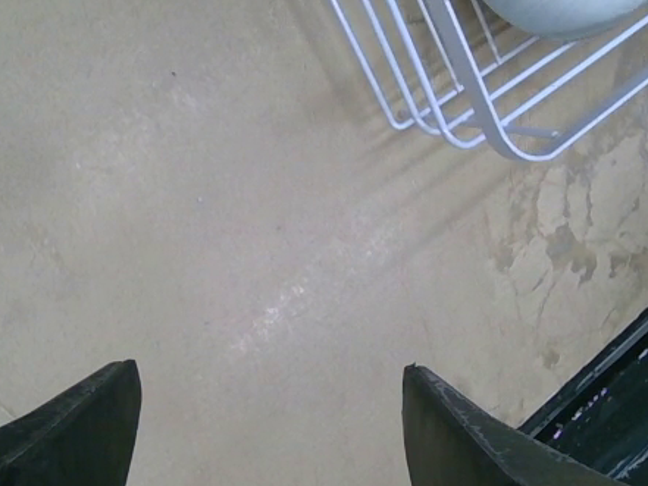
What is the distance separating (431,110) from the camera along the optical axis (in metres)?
0.355

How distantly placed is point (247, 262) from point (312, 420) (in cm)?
9.8

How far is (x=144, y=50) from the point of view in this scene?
0.294 metres

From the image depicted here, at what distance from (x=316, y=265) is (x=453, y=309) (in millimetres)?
96

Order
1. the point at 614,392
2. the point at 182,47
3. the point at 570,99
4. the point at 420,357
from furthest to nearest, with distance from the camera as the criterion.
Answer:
the point at 614,392
the point at 570,99
the point at 420,357
the point at 182,47

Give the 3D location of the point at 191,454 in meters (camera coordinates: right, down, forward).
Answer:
(-0.069, 0.110, 0.322)

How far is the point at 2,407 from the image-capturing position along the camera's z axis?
11.05 inches

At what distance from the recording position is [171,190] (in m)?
0.305

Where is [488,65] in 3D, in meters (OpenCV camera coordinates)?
(0.095, -0.103, 0.375)

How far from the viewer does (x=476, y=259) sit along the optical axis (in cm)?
38.6

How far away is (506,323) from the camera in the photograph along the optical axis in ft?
1.317

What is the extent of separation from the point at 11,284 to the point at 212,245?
0.094 metres

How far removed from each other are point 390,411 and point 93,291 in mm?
183

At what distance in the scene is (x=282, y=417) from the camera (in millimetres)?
342

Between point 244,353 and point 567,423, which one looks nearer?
point 244,353

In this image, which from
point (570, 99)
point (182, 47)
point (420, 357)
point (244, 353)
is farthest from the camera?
point (570, 99)

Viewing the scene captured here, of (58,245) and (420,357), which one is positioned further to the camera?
(420,357)

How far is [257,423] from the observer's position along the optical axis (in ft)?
1.102

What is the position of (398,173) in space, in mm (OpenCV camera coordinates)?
(41, -38, 358)

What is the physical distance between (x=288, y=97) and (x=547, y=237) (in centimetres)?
19.3

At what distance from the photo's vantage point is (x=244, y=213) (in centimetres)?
32.2

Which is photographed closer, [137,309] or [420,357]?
[137,309]

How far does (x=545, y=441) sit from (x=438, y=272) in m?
0.148
